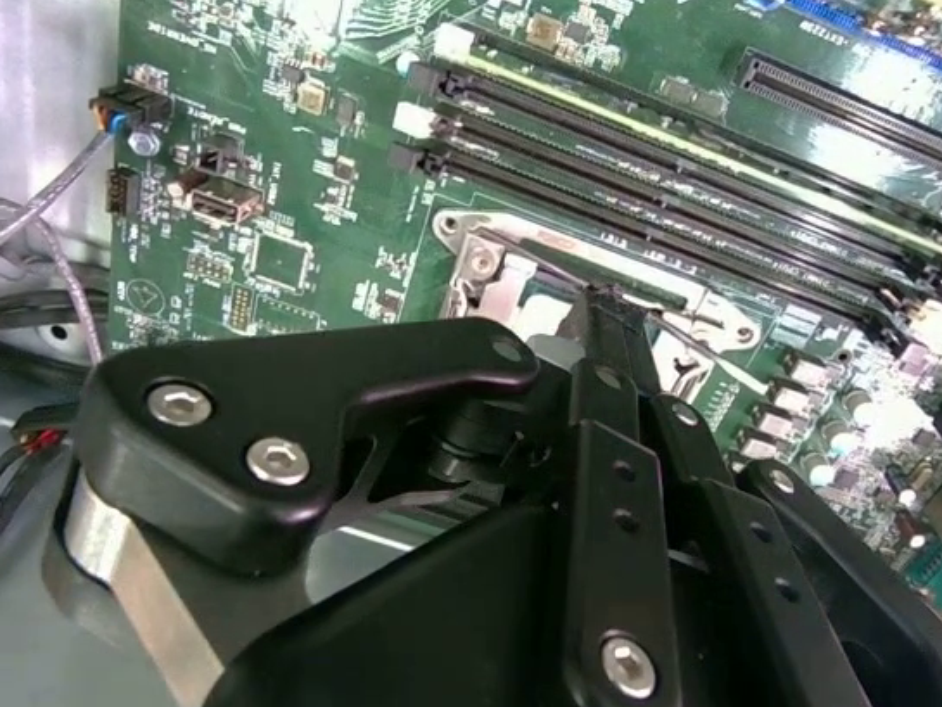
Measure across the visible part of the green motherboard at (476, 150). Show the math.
True span ≈ 22.6 cm
Edge pixels: (122, 40), (914, 287)
Apparent span = sqrt((914 - 122)^2 + (287 - 40)^2) = 830 px
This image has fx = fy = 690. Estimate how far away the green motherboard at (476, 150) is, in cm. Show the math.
Distance = focal length * true span / apparent span = 690 * 22.6 / 830 = 18.8 cm
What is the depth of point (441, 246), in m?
0.201
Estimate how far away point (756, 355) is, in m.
0.212
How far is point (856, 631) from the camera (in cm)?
10.2
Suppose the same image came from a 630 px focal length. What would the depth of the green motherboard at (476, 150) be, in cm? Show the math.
Distance = focal length * true span / apparent span = 630 * 22.6 / 830 = 17.2 cm
